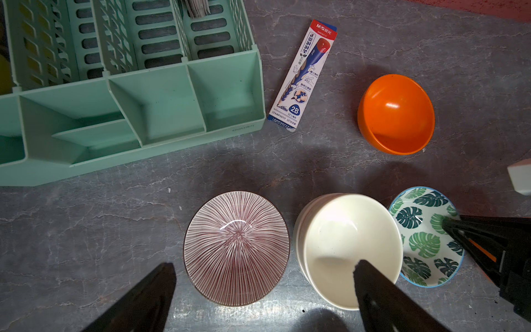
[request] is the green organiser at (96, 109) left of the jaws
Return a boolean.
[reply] true
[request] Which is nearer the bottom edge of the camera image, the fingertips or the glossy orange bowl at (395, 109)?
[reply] the fingertips
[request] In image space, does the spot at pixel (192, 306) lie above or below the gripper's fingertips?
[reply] below
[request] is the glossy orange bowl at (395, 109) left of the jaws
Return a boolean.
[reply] false
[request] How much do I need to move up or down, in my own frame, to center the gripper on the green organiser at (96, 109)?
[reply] up 4.0 centimeters
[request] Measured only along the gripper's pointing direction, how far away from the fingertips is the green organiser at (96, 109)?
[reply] roughly 17.4 centimeters
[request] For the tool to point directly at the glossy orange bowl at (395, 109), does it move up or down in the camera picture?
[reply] up
